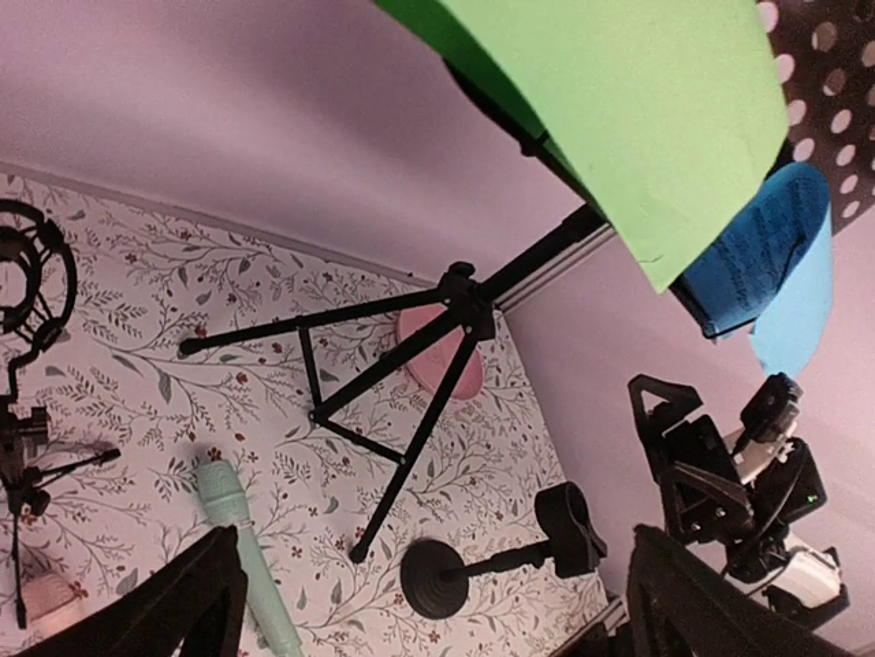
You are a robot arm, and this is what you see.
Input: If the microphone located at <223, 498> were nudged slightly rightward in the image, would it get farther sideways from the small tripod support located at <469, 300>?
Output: no
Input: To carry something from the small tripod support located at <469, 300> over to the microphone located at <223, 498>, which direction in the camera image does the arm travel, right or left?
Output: left
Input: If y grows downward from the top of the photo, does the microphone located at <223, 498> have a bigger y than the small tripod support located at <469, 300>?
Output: yes
